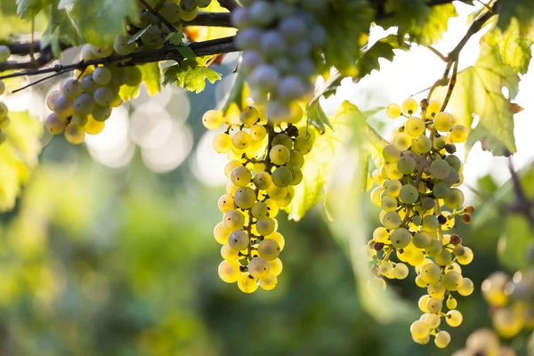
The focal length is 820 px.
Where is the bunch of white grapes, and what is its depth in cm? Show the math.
Position in the image: (423, 215)
Edges: (414, 100), (428, 340)
Apparent size = √((428 − 414)² + (340 − 100)²) = 240 px
Actual size ≈ 18.5 cm
Distance from the camera = focal length × actual size ÷ apparent size = 820 × 18.5 ÷ 240 = 63.2 cm
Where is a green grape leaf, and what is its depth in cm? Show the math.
Position in the image: (487, 101)
Edges: (481, 43), (494, 155)
Apparent size = √((494 − 481)² + (155 − 43)²) = 113 px
Actual size ≈ 9.0 cm
Distance from the camera = focal length × actual size ÷ apparent size = 820 × 9.0 ÷ 113 = 65.3 cm
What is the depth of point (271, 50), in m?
0.496
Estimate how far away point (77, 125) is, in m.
0.711
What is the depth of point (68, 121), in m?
0.719
